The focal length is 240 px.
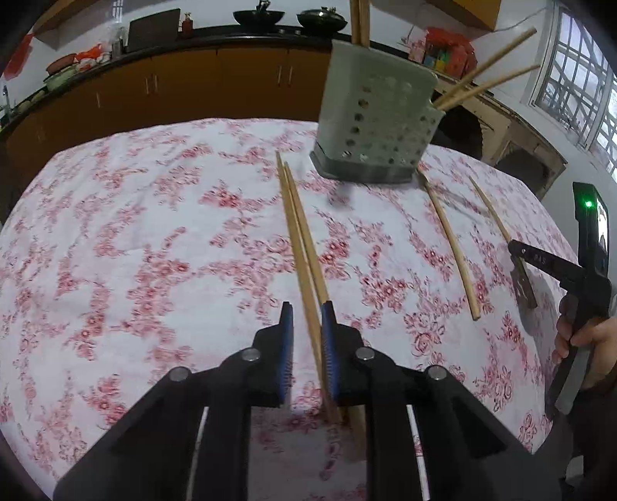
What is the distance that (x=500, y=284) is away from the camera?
0.19 meters

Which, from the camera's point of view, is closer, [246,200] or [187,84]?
[246,200]

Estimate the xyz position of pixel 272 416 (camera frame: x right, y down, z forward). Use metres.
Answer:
(-0.019, 0.088, 0.104)

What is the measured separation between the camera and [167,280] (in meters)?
0.14

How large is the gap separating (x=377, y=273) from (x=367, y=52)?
0.593 ft

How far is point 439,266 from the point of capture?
0.19m

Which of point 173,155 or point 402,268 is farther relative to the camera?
point 173,155

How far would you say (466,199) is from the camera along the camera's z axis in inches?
11.31

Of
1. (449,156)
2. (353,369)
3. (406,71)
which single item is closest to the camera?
(353,369)

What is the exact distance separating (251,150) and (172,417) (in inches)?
10.66

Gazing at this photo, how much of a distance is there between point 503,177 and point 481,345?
52.8cm

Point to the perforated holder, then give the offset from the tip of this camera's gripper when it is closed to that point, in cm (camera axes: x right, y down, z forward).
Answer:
(376, 123), offset (6.5, -15.6, 6.4)

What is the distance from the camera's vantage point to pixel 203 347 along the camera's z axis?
0.396 ft

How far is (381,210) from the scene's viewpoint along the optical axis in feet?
0.73

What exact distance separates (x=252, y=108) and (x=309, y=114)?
0.33m

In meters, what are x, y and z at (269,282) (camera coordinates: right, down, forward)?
(-0.025, 0.021, 0.156)

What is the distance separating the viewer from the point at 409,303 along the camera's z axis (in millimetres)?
163

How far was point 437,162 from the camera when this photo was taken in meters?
0.34
